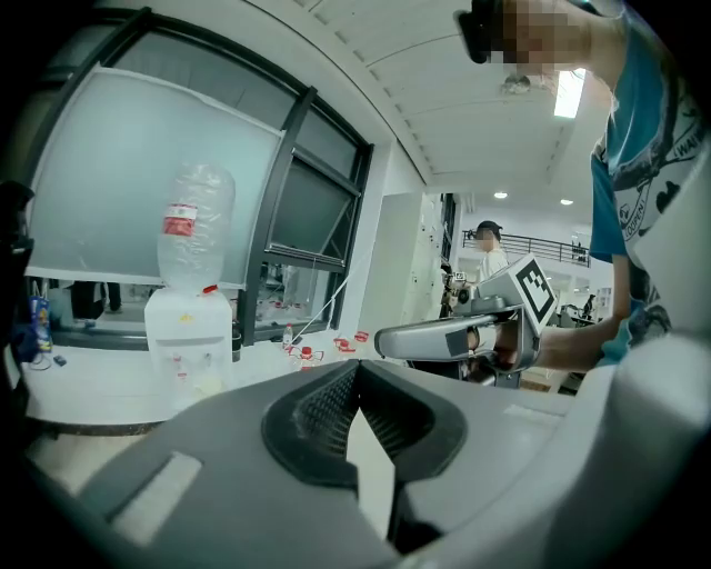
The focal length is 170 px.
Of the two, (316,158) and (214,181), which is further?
(316,158)

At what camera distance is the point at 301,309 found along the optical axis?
5.517 ft

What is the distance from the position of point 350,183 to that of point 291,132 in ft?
2.333

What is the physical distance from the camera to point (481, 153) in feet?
5.156

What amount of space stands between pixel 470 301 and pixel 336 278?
65.33 inches

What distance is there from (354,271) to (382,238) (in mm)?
427

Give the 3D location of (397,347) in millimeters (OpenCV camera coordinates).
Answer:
(31, 53, 127)

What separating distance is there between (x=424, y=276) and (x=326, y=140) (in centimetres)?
167.7

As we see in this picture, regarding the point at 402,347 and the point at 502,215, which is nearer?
the point at 402,347

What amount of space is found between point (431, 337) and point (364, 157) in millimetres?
2170

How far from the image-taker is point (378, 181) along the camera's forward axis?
5.213 feet

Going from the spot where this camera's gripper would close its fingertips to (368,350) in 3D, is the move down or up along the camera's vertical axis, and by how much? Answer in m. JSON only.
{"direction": "down", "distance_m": 0.476}

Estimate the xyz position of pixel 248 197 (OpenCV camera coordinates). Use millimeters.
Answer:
(-745, -575, 956)

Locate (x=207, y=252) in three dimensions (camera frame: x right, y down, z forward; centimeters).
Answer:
(-50.2, -9.6, 44.6)

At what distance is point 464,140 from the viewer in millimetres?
1471

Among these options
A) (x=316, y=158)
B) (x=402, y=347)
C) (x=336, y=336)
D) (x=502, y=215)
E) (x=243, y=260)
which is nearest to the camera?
(x=402, y=347)

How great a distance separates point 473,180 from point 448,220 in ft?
12.078

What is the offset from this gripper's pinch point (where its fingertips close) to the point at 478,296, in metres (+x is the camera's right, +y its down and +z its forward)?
(0.134, -0.036, 0.063)

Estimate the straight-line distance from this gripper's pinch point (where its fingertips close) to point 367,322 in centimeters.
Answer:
147.4

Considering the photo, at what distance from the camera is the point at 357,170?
1.736 m

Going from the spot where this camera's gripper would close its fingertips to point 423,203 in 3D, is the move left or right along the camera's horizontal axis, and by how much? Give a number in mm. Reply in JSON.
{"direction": "right", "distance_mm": 567}

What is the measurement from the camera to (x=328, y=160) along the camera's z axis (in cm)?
145.1

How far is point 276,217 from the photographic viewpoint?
3.762 feet

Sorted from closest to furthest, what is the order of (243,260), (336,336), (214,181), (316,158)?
1. (214,181)
2. (243,260)
3. (316,158)
4. (336,336)

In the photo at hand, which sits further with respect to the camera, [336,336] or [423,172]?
[423,172]

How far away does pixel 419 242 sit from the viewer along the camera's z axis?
1.358m

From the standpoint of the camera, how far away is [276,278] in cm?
139.6
